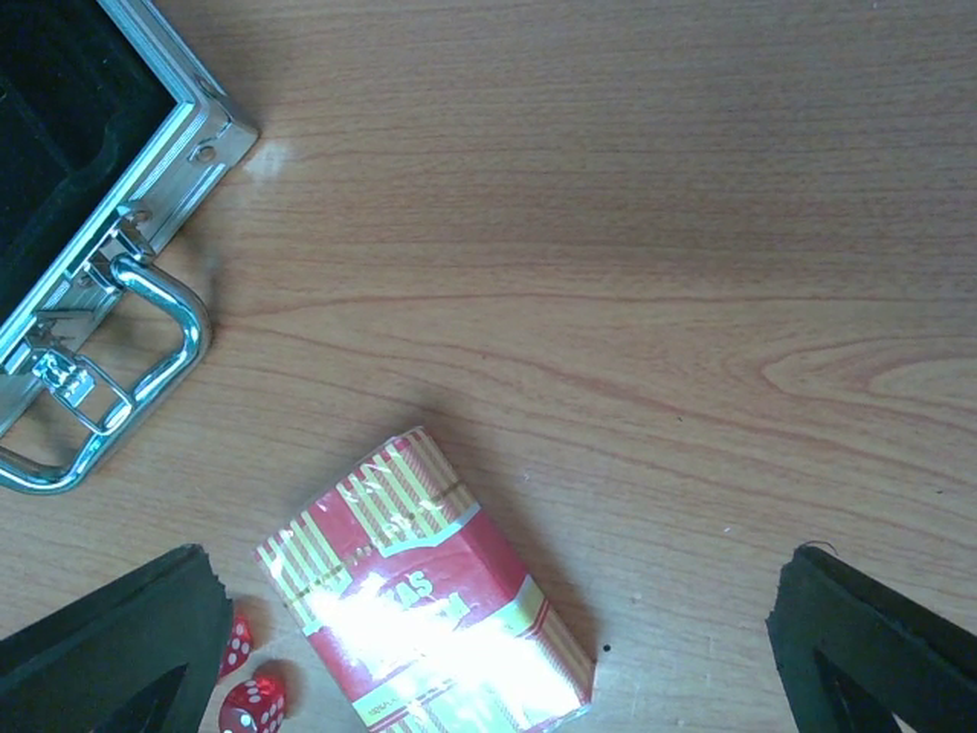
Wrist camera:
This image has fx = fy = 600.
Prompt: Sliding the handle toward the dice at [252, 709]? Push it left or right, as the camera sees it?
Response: right

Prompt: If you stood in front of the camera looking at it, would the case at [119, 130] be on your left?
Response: no

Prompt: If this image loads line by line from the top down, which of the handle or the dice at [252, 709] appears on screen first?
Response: the handle

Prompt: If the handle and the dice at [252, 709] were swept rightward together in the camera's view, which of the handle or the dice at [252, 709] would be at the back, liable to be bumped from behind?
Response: the handle

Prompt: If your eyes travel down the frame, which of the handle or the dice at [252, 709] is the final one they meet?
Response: the dice

